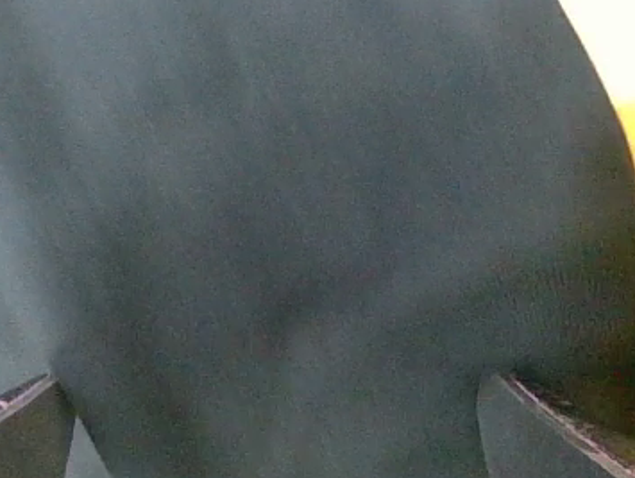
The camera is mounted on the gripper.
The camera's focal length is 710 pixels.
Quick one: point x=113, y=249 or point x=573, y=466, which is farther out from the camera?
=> point x=113, y=249
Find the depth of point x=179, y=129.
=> ~136 mm
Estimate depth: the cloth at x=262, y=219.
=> ~134 mm
